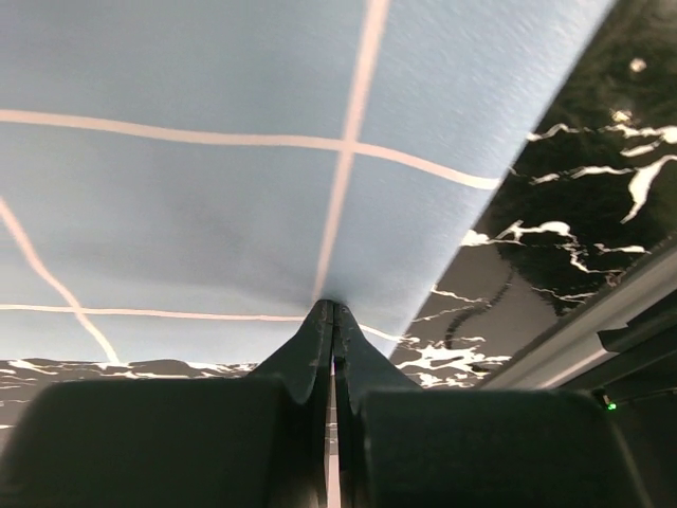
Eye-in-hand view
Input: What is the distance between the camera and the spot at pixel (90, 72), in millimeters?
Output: about 81 millimeters
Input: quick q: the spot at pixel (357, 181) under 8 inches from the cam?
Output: yes
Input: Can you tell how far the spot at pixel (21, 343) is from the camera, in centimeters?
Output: about 16.8 centimeters
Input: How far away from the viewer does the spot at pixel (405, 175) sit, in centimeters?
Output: about 9.9 centimeters
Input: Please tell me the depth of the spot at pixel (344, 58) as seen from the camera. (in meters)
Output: about 0.078 meters
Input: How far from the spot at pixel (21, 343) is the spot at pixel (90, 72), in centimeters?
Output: about 14.0 centimeters
